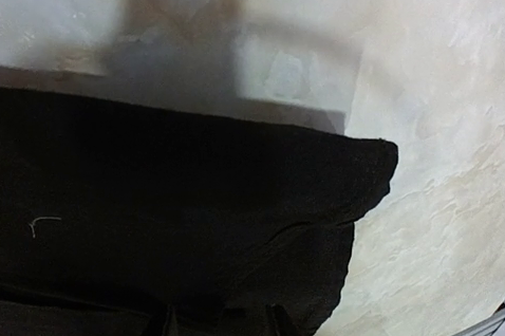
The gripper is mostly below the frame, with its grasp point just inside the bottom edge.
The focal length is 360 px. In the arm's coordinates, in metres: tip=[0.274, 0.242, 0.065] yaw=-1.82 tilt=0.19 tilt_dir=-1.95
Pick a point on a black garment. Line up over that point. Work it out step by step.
Black garment: at (220, 218)
Where the gripper would land: (199, 237)
Error right in the picture ≈ 0.007 m
Error up in the picture ≈ 0.010 m
Picture right, in the arm's axes = (cos(yaw), sin(yaw)) = (cos(-1.82), sin(-1.82)) = (-0.247, -0.969)
Picture up, in the arm's axes = (-sin(yaw), cos(yaw)) = (0.969, -0.247)
Move = error right × picture right + error up × picture up = 0.007 × (-0.247, -0.969) + 0.010 × (0.969, -0.247) = (0.008, -0.009) m
New position = tip + move = (0.274, 0.242) + (0.008, -0.009) = (0.282, 0.233) m
Distance to move = √(0.008² + (-0.009)²) = 0.012 m
Already lined up (within 0.02 m)? 0.012 < 0.02, so yes
